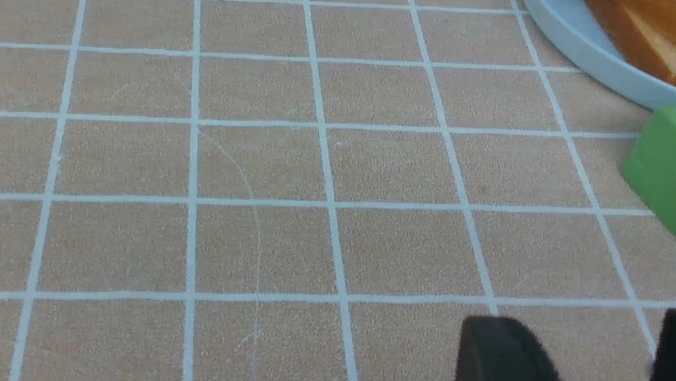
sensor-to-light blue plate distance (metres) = 0.36
